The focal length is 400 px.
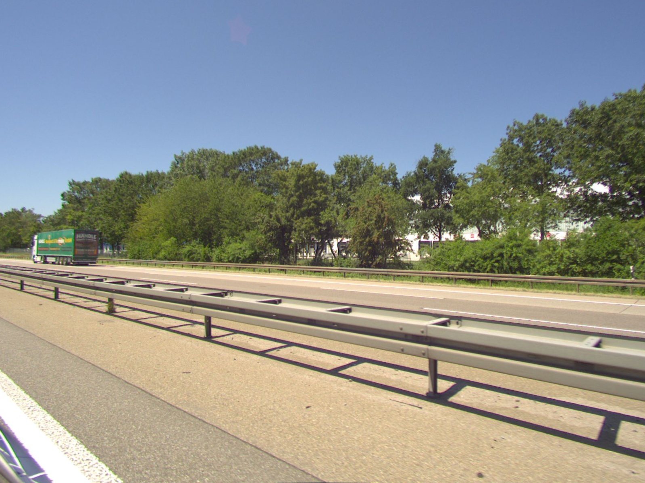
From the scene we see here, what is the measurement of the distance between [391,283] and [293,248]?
1507 cm

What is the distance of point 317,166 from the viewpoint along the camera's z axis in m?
35.8

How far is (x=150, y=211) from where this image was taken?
2391 inches

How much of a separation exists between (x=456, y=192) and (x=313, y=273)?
1851cm

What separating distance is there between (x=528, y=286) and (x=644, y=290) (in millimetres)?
4944

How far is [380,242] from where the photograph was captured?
3108cm

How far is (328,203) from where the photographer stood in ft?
115

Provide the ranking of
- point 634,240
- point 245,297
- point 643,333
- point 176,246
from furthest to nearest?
point 176,246 → point 634,240 → point 245,297 → point 643,333

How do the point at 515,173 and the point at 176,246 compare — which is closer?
the point at 515,173

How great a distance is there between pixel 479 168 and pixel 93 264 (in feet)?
133

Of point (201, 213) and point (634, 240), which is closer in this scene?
point (634, 240)

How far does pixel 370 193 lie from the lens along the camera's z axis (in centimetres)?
3612

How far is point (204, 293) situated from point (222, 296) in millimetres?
1578

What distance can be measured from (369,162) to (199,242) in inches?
899

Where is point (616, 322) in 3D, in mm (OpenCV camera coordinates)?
(6848, 1831, 9363)

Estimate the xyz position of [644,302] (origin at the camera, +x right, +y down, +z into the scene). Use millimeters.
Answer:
(12207, 2249, 15234)

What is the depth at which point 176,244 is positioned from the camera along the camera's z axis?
5699 centimetres

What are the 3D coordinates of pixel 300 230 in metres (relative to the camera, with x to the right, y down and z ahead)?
(-1.79, -0.89, 32.94)

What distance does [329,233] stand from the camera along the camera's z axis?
33.2 m

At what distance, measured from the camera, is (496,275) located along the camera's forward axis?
2428 cm

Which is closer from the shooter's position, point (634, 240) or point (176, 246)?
point (634, 240)

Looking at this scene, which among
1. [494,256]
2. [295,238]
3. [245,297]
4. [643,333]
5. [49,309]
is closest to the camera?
[643,333]

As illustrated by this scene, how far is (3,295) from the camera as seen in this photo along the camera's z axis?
13.2 metres
